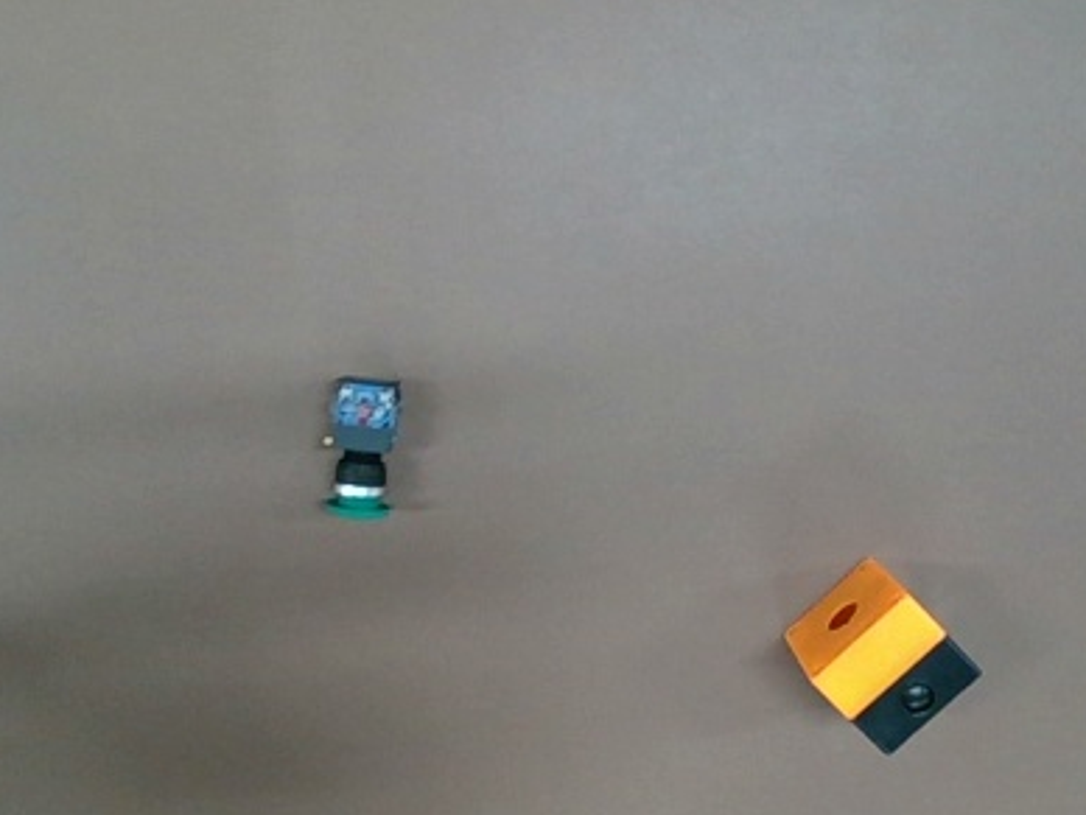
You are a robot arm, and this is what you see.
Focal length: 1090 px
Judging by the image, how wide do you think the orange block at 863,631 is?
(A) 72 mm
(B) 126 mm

A

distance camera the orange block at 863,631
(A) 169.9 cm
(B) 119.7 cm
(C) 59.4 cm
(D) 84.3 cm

C

